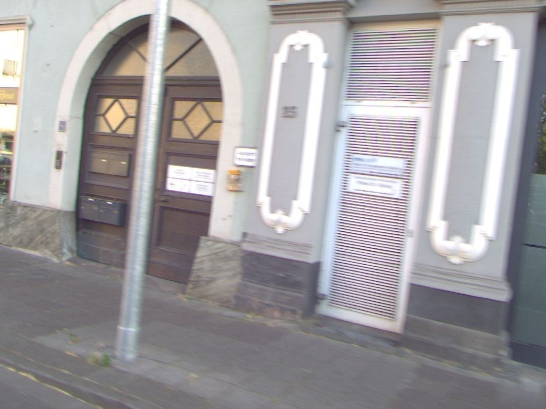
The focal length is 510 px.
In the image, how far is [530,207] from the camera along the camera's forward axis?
15.1ft

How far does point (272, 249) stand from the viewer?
211 inches

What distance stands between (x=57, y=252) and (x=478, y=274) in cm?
547

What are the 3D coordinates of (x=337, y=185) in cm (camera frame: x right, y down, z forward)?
(69, -20, 541)

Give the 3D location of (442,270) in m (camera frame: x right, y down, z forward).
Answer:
(1.54, 0.58, 4.62)

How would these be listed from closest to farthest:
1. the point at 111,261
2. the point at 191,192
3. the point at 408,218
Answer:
the point at 408,218
the point at 191,192
the point at 111,261

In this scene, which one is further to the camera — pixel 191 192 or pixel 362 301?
pixel 191 192

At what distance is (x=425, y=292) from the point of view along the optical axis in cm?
460

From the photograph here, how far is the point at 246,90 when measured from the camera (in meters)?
5.70

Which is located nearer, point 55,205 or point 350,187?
point 350,187

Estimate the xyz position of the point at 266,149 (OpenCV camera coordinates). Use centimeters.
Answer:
(-7, -57, 545)

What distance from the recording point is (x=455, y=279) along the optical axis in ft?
14.9

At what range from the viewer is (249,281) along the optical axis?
18.0 feet

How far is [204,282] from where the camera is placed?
19.1ft

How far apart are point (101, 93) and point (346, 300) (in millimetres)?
4463

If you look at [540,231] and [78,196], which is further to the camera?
[78,196]

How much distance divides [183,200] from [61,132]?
2206 millimetres

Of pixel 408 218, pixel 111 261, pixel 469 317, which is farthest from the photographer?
pixel 111 261

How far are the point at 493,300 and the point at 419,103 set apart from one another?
1.92 meters

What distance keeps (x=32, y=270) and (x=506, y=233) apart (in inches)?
220

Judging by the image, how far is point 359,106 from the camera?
5297 mm

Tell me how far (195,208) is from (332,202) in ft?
6.03

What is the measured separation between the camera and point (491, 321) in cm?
435
